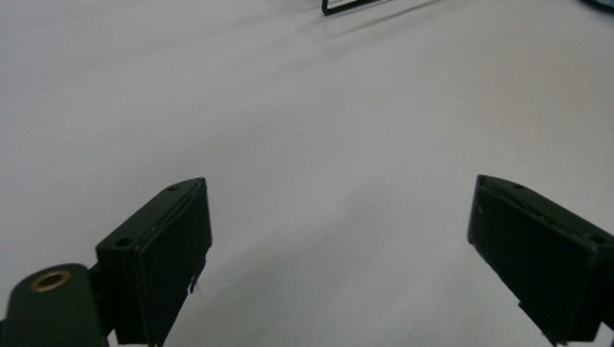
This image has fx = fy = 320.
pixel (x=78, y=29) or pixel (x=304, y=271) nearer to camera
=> Pixel (x=304, y=271)
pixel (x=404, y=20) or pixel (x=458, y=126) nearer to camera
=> Pixel (x=458, y=126)
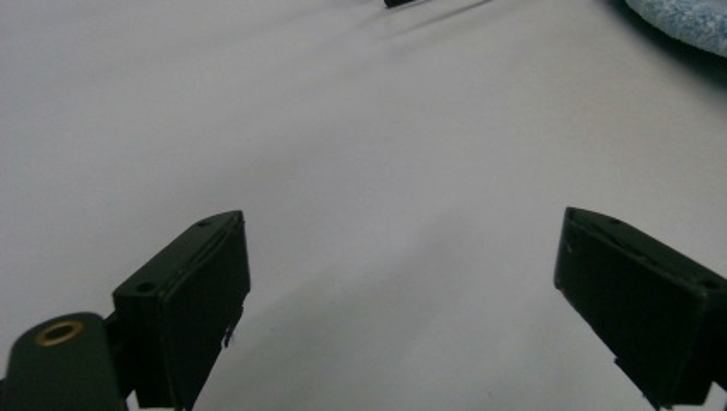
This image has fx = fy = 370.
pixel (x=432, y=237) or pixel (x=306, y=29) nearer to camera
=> Pixel (x=432, y=237)
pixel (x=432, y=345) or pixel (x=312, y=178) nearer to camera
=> Pixel (x=432, y=345)
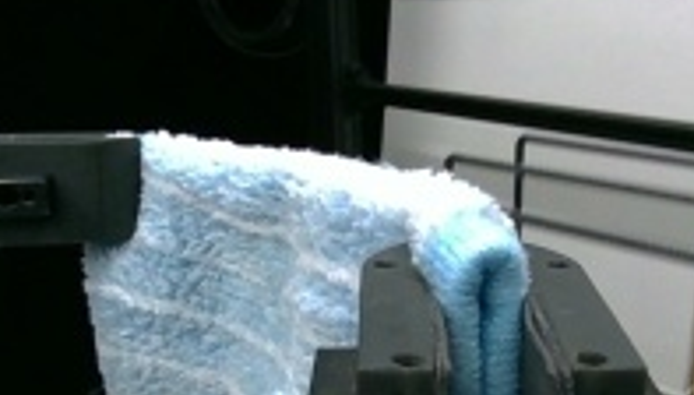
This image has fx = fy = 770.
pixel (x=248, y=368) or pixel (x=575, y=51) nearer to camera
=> Pixel (x=248, y=368)
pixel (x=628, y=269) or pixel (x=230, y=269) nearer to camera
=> Pixel (x=230, y=269)
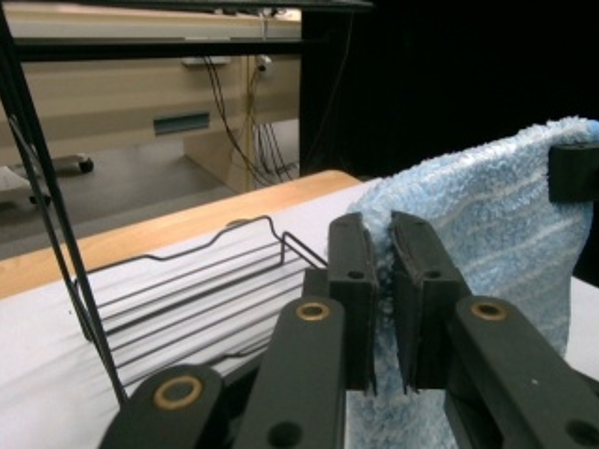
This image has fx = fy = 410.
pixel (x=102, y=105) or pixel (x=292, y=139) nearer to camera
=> Pixel (x=102, y=105)
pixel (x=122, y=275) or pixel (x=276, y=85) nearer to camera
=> Pixel (x=122, y=275)
